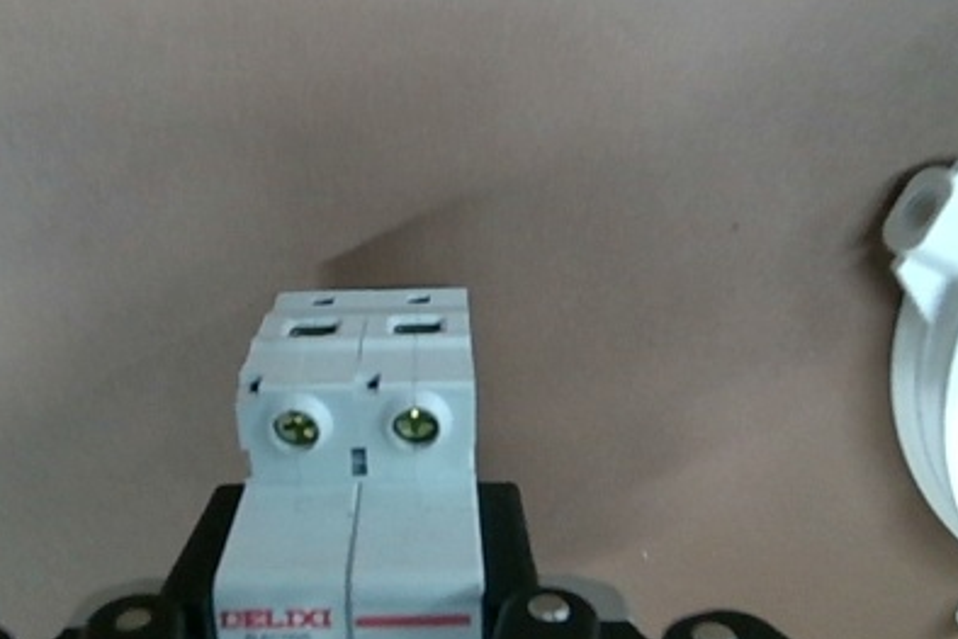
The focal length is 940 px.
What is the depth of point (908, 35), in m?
0.180
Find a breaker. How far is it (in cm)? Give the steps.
Position in the image: (353, 574)
Opposite edges: (232, 529), (477, 529)
Span in the image = 477 − 232 = 245 px
Actual span ≈ 3.3 cm
Distance = focal length × actual span ÷ span in the image = 940 × 3.3 ÷ 245 = 12.7 cm
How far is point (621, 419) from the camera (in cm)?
19.9
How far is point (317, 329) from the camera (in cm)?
15.5
